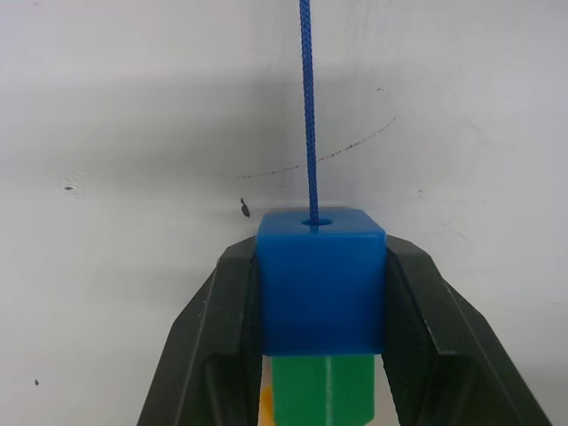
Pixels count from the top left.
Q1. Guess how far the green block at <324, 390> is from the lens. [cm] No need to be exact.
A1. 10 centimetres

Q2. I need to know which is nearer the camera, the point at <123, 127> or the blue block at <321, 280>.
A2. the blue block at <321, 280>

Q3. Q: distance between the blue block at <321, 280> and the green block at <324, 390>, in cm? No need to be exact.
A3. 4 centimetres

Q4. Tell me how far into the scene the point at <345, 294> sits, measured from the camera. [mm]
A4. 78 millimetres

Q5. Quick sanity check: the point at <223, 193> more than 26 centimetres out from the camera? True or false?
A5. false

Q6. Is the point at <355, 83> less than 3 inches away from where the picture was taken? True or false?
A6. false

